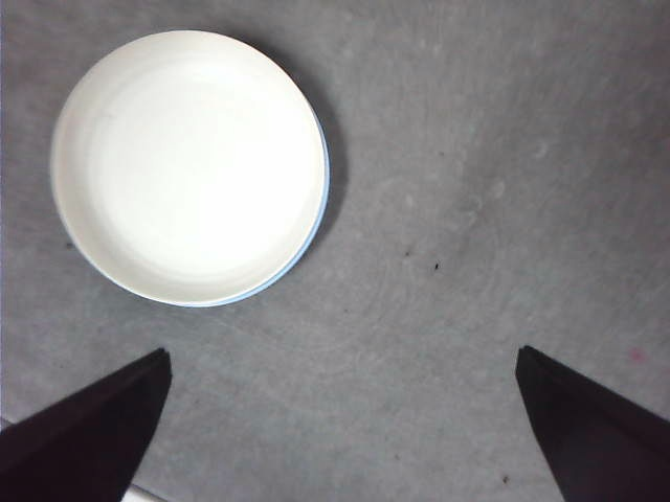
Q: I need the approach-axis distance from the fingertips to the white plate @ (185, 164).
A: approximately 10.5 inches
Q: left or right for the white plate
A: left
